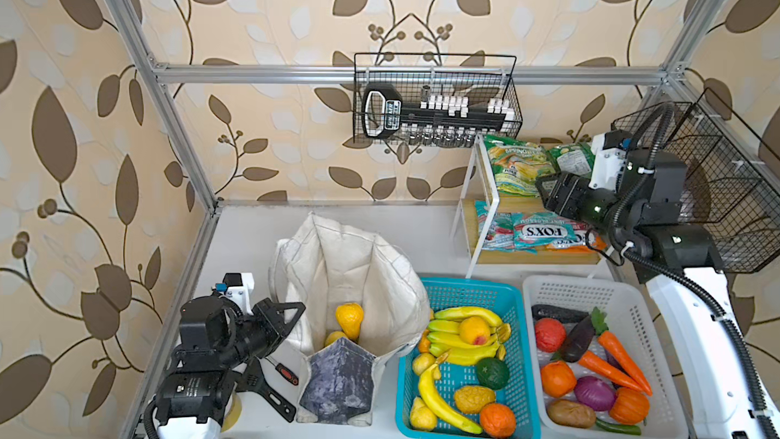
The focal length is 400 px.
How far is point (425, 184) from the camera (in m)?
1.210
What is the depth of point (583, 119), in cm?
104.4
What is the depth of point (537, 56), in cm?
91.4
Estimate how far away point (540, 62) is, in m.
0.927
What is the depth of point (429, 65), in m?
0.927
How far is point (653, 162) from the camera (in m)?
0.485
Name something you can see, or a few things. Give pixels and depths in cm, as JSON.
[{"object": "black socket tool set", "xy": [438, 121], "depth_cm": 84.8}]
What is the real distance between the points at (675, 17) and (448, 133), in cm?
53.4
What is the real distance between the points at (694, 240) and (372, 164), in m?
0.812
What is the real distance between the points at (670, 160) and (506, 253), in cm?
42.0
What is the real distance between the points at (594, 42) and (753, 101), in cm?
32.0
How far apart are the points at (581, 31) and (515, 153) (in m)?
0.331
